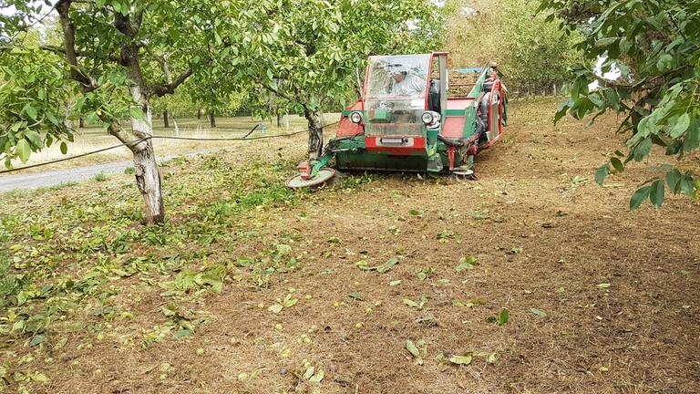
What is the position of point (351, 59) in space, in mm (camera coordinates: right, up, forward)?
(26, 2619, 9305)

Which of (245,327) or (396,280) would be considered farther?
(396,280)

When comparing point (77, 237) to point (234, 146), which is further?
point (234, 146)

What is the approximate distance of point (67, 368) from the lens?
3.70 metres

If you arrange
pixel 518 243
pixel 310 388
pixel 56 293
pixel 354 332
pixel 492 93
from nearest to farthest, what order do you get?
pixel 310 388 → pixel 354 332 → pixel 56 293 → pixel 518 243 → pixel 492 93

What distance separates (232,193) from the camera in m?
9.61

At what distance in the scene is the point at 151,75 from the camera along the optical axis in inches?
363

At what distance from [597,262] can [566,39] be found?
68.9 feet

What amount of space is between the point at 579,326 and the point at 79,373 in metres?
3.92

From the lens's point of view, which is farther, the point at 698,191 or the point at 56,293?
the point at 56,293

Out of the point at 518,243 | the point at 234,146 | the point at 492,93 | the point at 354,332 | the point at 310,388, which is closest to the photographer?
the point at 310,388

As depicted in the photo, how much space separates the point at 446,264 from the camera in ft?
18.0

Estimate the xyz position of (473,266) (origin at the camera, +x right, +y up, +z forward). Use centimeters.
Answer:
(136, -77, 538)

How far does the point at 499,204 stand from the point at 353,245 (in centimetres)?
294

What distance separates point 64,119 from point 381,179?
647 cm

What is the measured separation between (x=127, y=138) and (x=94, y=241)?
1438mm

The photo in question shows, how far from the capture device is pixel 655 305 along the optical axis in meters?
4.23

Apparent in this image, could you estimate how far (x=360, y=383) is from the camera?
136 inches

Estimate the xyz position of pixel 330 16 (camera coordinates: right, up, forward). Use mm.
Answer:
(-359, 3301, 8938)

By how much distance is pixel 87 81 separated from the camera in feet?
19.6

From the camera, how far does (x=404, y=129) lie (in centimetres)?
902

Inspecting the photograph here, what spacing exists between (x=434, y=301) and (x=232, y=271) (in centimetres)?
231

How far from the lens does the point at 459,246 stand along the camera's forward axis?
19.9 ft
